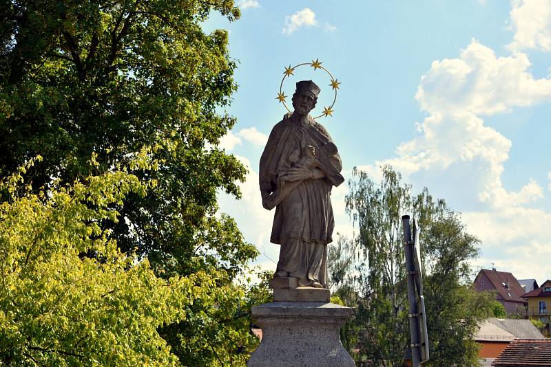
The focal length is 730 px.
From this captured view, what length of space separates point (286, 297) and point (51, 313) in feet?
12.0

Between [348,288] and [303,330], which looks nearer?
[303,330]

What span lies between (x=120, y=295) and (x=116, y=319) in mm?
424

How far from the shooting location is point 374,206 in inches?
1550

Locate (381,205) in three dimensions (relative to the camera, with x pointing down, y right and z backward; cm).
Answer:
(117, 570, -3950)

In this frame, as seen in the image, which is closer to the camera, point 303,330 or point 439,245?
point 303,330

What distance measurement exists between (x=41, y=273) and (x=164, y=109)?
697 centimetres

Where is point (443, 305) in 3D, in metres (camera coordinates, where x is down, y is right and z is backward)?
(6.31, 8.70, -37.84)

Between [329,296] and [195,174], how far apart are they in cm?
1133

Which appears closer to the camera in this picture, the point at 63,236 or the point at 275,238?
the point at 275,238

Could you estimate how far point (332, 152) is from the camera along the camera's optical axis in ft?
24.3

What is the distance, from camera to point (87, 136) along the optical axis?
1555 centimetres

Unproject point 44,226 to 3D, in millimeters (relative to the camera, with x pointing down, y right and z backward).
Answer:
(603, -3237, -10266)

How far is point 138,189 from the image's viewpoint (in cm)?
1227

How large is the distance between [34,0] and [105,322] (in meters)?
9.69

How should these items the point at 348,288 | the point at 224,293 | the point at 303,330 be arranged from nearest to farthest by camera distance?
the point at 303,330 < the point at 224,293 < the point at 348,288

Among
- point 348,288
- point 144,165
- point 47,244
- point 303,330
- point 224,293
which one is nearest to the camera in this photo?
point 303,330

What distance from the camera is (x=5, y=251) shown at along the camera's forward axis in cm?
965

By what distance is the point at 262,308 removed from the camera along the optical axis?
678cm

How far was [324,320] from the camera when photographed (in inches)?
266

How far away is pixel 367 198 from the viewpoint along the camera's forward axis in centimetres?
3978

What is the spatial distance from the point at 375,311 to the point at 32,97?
25786 millimetres

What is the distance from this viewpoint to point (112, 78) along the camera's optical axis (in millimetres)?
17297
